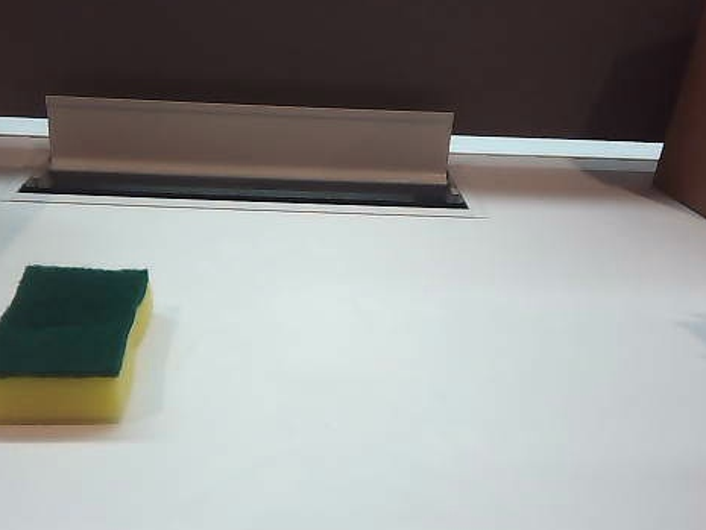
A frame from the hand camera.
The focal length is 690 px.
Q: How far into the scene is the sponge near (64, 345), counting from the camera (centimeters)? Digits only.
A: 32.7
Q: Looking at this photo, what's the depth of the surface at (6, 512) (centimeters)? Digits only.
A: 27.0
Q: How far does the bare table near (422, 435) lie from the point of view of this shot (centimeters)? Digits only.
A: 33.5
Q: If I'm looking through this camera, how far away is the surface at (700, 514) (centimeters)? Digits only.
A: 30.7
Q: Camera distance of the surface at (652, 155) (centimeters)? Digits only.
A: 73.6
Q: Which one is farther, camera-wise: the surface at (548, 418) or the surface at (486, 119)?
A: surface at (486, 119)
Q: Estimate the camera's range to the surface at (267, 178). Measure in centimeters. Digits only.
A: 63.2
